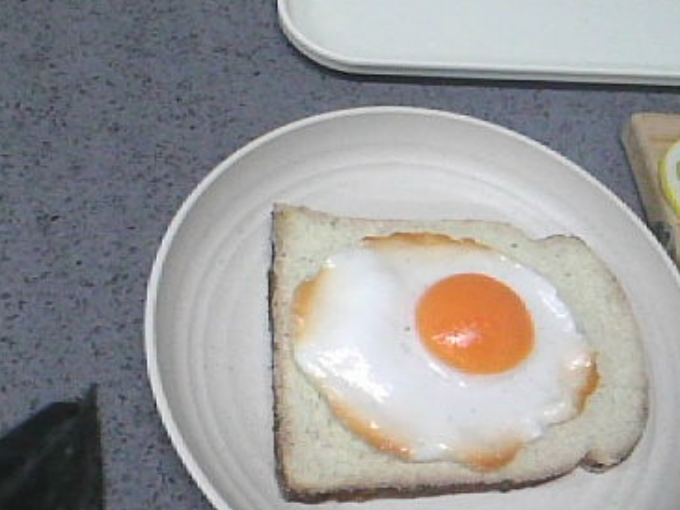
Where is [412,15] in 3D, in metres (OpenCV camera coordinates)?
(0.035, -0.114, 0.433)

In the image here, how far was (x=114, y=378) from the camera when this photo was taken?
310 mm

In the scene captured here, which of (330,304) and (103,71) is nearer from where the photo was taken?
(330,304)

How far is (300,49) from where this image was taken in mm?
401

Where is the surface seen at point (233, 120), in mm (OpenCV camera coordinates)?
(-44, -56, 381)

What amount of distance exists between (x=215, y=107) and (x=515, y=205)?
0.13m

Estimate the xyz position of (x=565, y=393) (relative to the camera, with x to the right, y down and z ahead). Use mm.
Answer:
(77, 47, 309)

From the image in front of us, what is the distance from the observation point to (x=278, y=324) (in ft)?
1.02

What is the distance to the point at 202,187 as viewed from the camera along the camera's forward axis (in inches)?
12.71

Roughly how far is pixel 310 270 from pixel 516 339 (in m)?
0.08

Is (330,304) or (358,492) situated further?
(330,304)

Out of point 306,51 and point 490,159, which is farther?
point 306,51

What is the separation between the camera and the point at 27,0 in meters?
0.40

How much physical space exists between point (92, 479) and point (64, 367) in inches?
8.63

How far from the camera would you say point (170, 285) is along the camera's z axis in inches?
12.16

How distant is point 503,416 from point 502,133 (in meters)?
0.12

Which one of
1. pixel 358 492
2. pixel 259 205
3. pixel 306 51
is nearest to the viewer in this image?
pixel 358 492

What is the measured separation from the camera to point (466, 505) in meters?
0.30

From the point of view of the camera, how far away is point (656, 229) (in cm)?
37.8

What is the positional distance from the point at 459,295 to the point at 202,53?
166mm

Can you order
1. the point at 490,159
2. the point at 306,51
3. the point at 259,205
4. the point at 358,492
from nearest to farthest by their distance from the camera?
the point at 358,492, the point at 259,205, the point at 490,159, the point at 306,51

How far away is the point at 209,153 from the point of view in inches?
14.55

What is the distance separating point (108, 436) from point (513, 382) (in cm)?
13.3
